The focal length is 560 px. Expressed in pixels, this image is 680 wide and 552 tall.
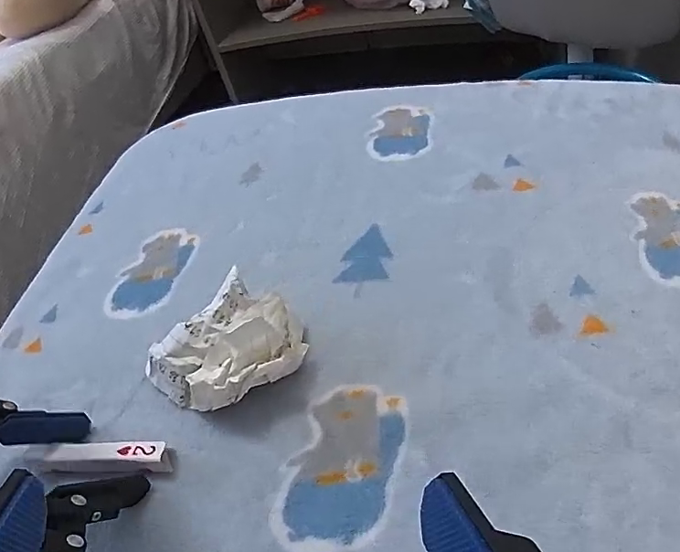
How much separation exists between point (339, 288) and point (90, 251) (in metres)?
0.21

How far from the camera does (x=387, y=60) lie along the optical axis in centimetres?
152.5

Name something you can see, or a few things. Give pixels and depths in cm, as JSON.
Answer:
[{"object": "worktop", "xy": [644, 449], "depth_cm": 22.1}]

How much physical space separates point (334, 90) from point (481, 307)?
51.88 inches

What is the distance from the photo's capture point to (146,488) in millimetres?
245

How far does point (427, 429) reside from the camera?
251 millimetres

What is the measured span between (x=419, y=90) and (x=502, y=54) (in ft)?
3.69

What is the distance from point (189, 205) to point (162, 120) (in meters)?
1.01

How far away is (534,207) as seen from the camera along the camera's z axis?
1.164 feet

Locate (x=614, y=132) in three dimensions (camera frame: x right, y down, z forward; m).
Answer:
(0.226, -0.118, 0.407)

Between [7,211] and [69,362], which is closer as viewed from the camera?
[69,362]

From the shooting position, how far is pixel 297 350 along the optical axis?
0.910 feet

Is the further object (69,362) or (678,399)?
(69,362)

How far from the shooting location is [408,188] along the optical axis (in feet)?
1.29

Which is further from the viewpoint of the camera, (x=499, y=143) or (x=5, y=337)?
(x=499, y=143)

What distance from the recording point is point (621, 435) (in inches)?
9.03

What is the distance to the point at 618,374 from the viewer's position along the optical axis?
0.831 ft

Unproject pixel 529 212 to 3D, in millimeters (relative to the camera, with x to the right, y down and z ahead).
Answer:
(125, -43, 353)
